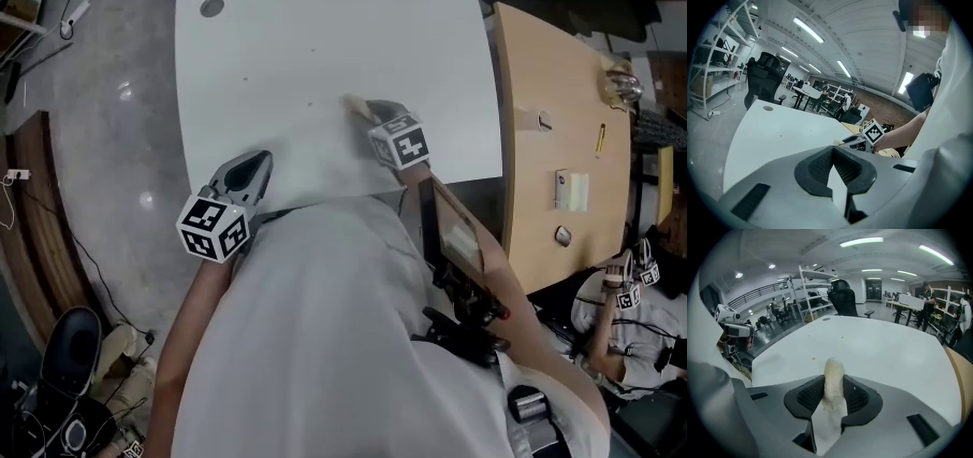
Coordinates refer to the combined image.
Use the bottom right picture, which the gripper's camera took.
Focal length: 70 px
Along the viewing direction, how far away is the rolled cream-white tissue @ 834,372?
About 10.2 centimeters
the depth at the spot at pixel 790,320?
About 318.4 centimeters
Distance of the spot at pixel 849,370 from the lens?
About 14.4 centimeters
